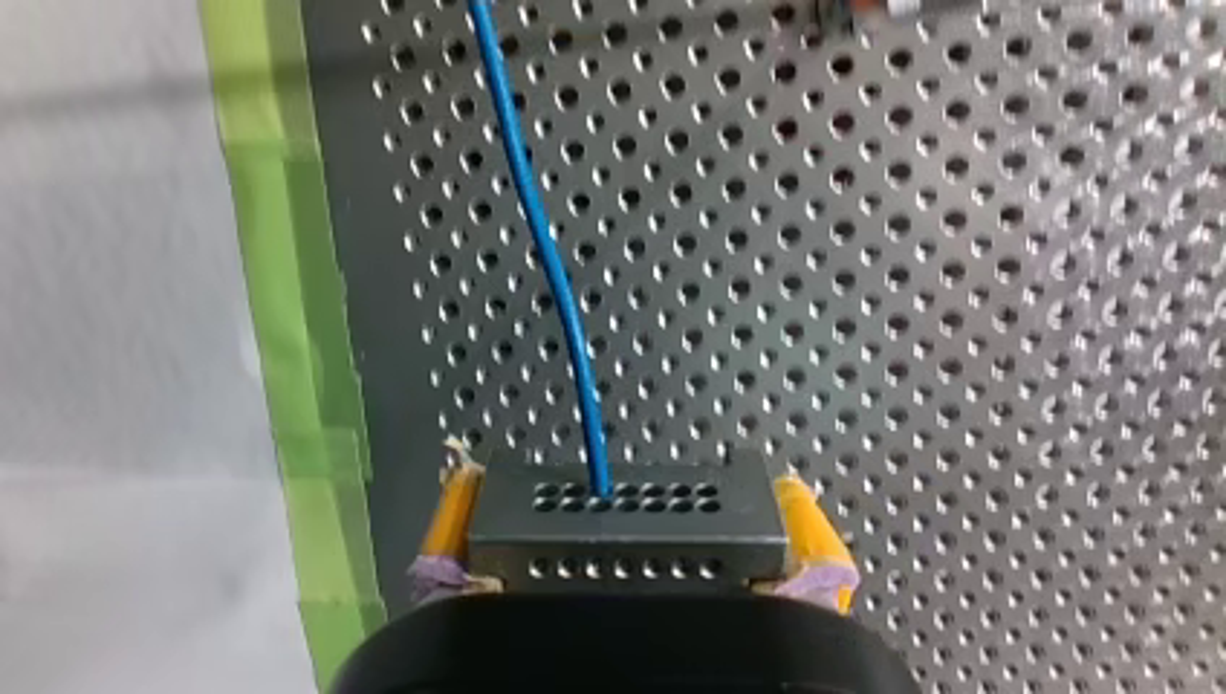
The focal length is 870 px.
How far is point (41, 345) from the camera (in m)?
0.40
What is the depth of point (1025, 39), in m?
0.30
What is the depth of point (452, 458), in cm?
38.7
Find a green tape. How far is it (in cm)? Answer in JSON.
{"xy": [241, 39], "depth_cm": 33.2}
